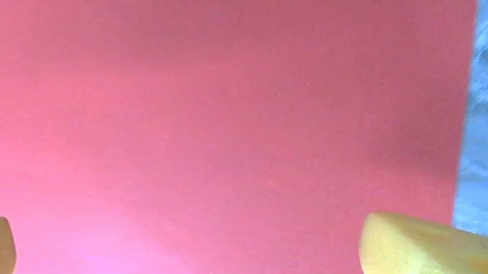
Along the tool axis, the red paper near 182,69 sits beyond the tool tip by 1.7 inches.
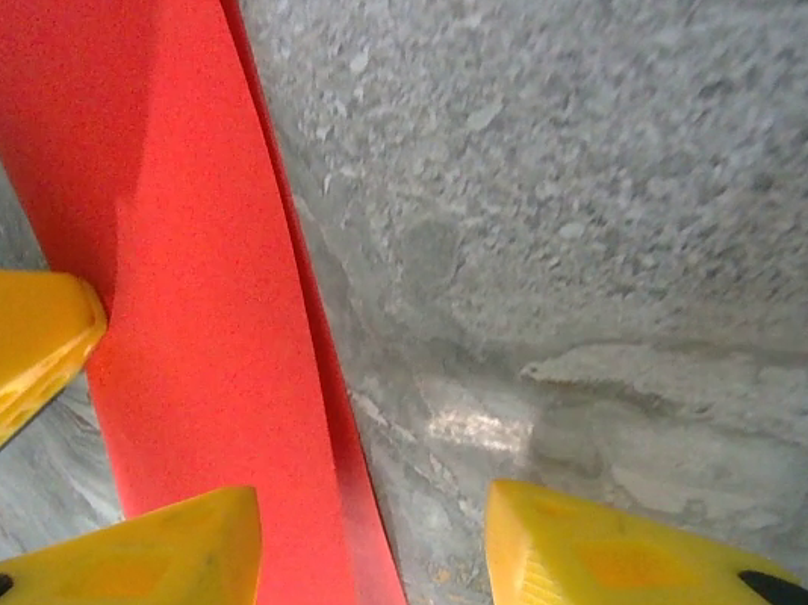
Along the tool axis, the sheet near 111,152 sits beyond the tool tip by 2.7 inches.
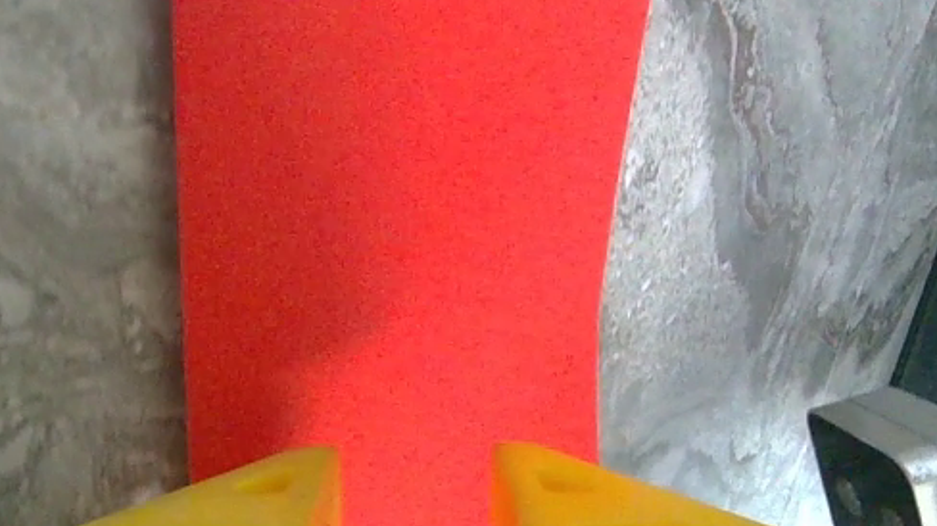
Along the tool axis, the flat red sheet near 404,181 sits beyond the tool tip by 0.9 inches.
